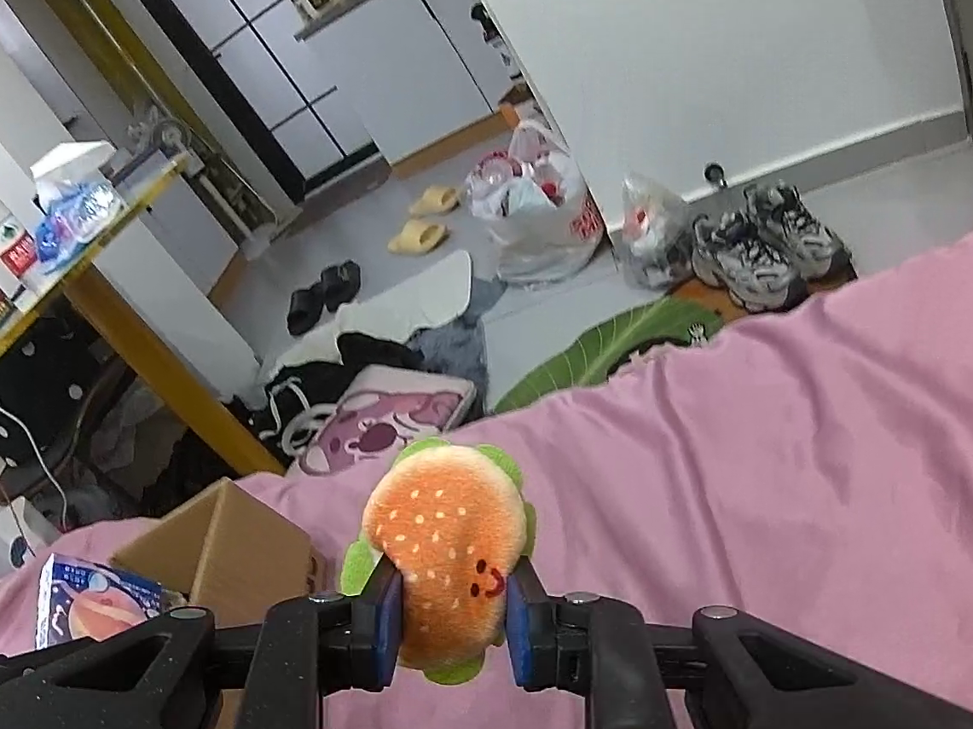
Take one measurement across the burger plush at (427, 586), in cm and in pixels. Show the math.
Physical size ≈ 5.0 cm
Opposite edges: (401, 666), (473, 447)
Apparent size = √((473 - 401)² + (666 - 447)²) = 231 px
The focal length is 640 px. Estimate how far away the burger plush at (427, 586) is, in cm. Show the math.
Distance from the camera = focal length × physical size / apparent size = 640 × 5.0 / 231 = 13.9 cm
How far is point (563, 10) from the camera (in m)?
0.957
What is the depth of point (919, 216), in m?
0.902
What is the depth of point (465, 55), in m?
2.050
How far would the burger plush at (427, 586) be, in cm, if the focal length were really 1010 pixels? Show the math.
Distance from the camera = focal length × physical size / apparent size = 1010 × 5.0 / 231 = 21.9 cm
